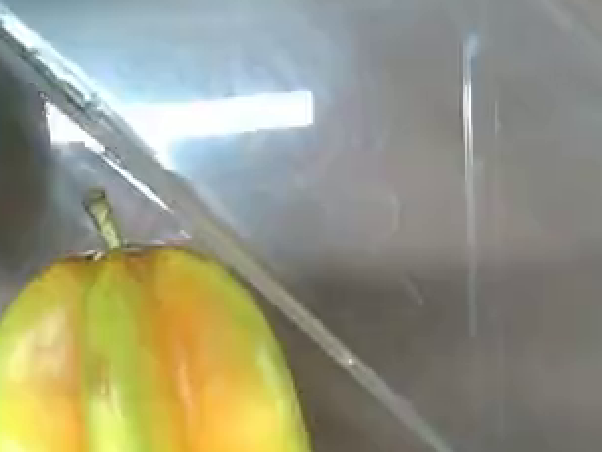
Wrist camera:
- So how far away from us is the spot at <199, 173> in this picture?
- 23.2 centimetres.
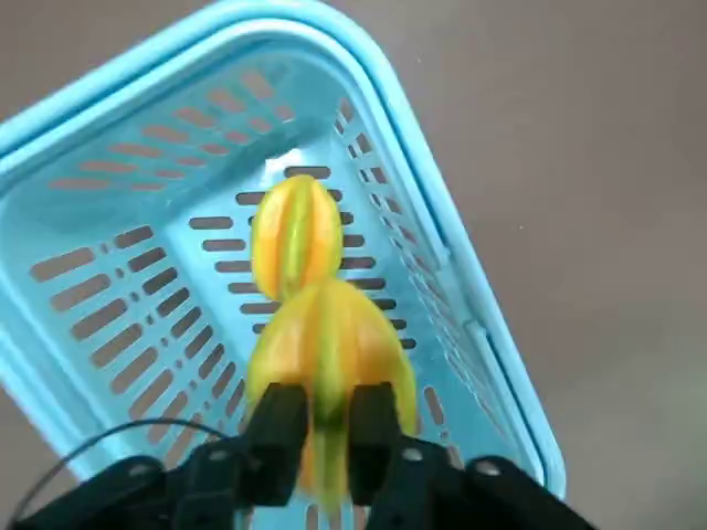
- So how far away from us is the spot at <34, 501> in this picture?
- 42.4 centimetres.
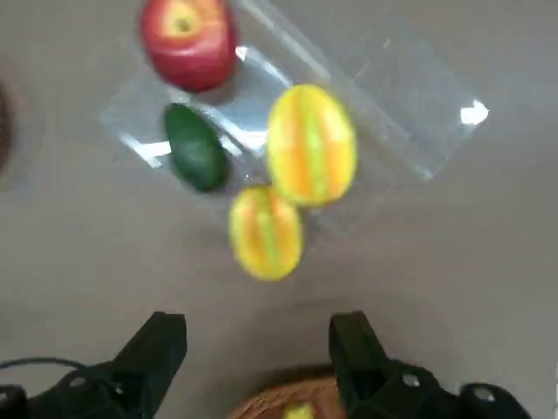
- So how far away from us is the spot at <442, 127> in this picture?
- 42.4 centimetres.
